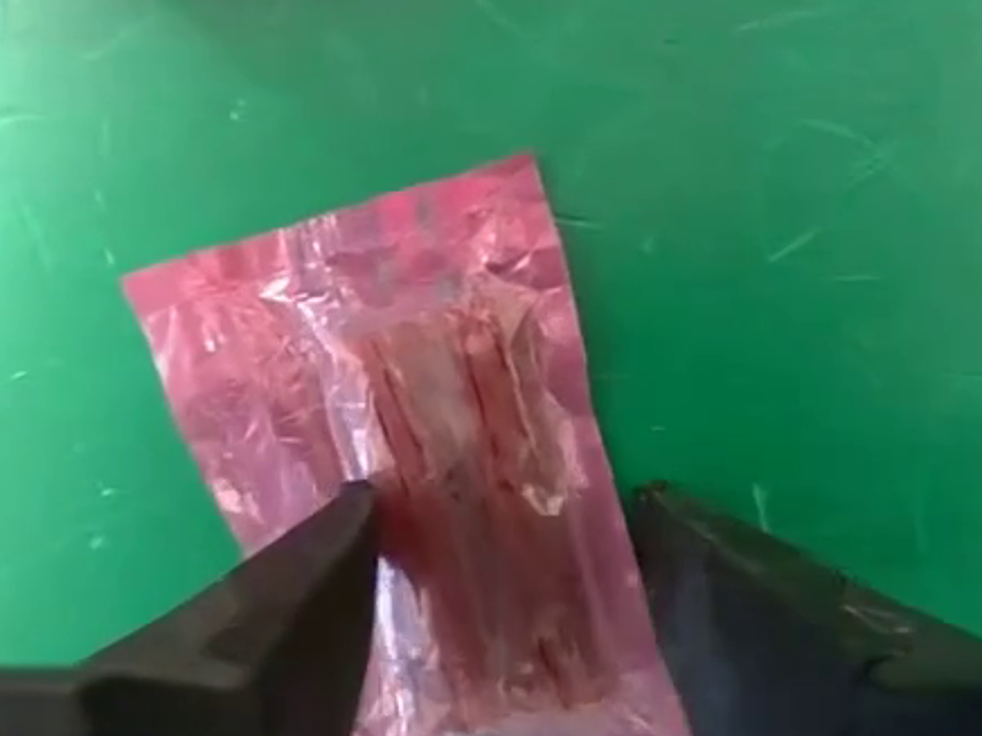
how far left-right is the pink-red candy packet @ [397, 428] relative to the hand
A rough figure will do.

17 millimetres to the left

